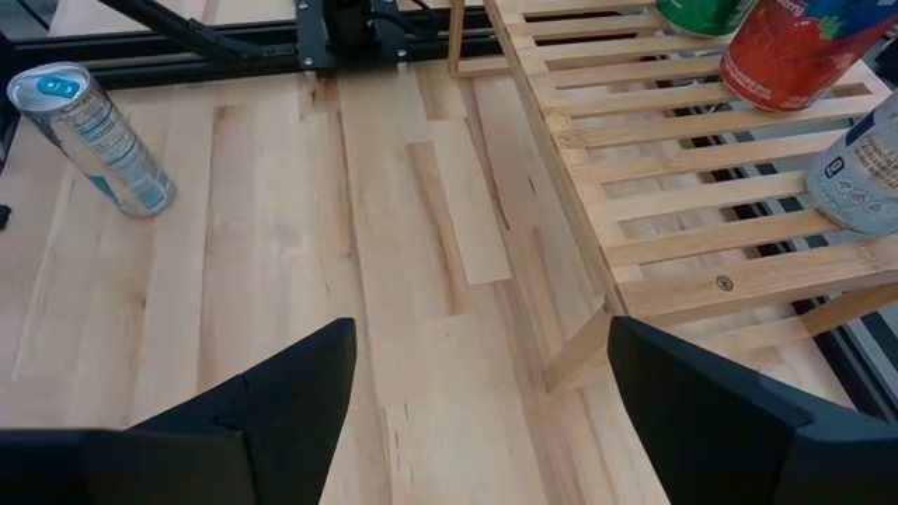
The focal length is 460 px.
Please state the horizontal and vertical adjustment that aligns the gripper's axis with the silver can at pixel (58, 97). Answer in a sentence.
The end effector points straight at the silver can at pixel (58, 97) after shifting 11.1 in to the left and 1.9 in up.
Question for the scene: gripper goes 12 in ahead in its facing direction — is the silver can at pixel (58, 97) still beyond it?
No
